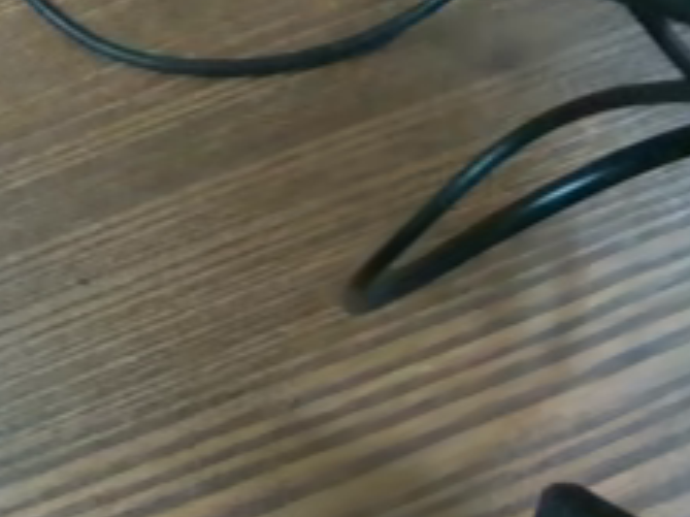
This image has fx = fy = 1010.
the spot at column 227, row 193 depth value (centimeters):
22
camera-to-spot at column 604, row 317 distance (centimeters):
23
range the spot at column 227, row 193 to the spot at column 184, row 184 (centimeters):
1
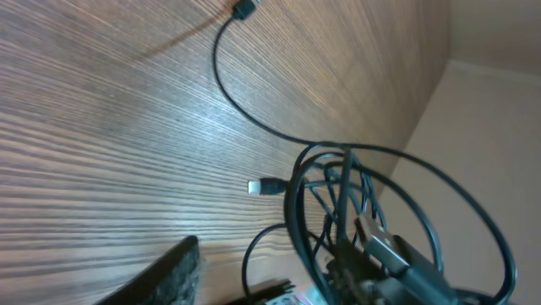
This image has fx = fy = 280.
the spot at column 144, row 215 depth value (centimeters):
26
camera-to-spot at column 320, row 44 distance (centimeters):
35
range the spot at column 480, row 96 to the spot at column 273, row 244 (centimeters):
77
